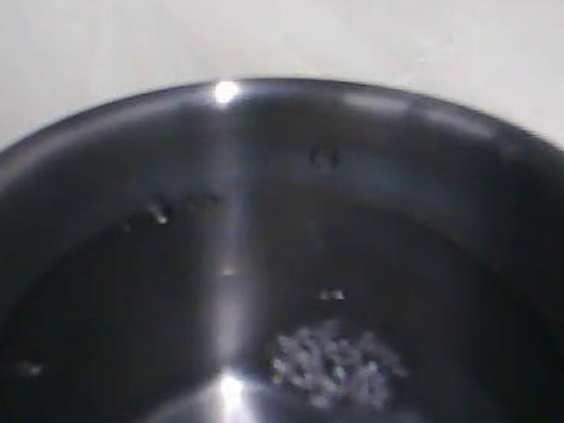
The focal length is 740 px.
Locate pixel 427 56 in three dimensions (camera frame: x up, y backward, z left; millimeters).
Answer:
(71, -340, -66)

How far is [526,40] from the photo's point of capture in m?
0.365

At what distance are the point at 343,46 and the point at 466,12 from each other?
8.6cm

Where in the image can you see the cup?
(291, 129)

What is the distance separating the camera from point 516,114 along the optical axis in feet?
0.979

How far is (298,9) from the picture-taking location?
38.2 cm

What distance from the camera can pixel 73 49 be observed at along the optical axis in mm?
324

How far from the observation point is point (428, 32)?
14.43 inches

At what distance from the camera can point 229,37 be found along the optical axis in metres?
0.346

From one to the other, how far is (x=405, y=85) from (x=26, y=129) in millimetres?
155

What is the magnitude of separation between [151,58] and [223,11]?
6.8 cm

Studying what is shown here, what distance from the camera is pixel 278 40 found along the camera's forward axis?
13.63 inches

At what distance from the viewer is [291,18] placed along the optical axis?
0.371 metres

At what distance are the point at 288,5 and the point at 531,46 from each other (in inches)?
4.80

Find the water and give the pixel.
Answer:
[216, 340]

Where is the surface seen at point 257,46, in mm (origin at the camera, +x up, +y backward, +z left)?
(76, -339, 11)
